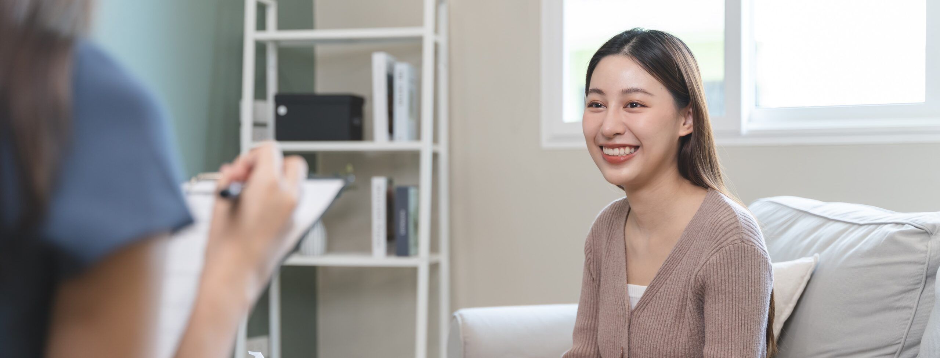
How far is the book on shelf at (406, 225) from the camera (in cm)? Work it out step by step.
Opposite edges: (406, 185), (406, 256)
True size ≈ 23.9 cm
Size in pixels = 256 - 185 = 71 px
Focal length ≈ 710 px
Distance = focal length * true size / size in pixels = 710 * 23.9 / 71 = 239.0 cm
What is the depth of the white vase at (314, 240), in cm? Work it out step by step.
Opposite edges: (317, 220), (317, 255)
True size ≈ 12.2 cm
Size in pixels = 255 - 220 = 35 px
Distance = focal length * true size / size in pixels = 710 * 12.2 / 35 = 247.5 cm
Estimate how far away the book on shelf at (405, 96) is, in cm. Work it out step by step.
Opposite edges: (405, 62), (405, 141)
True size ≈ 27.0 cm
Size in pixels = 141 - 62 = 79 px
Distance = focal length * true size / size in pixels = 710 * 27.0 / 79 = 242.7 cm
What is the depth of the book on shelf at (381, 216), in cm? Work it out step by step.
Opposite edges: (381, 176), (381, 257)
True size ≈ 27.8 cm
Size in pixels = 257 - 176 = 81 px
Distance = focal length * true size / size in pixels = 710 * 27.8 / 81 = 243.7 cm
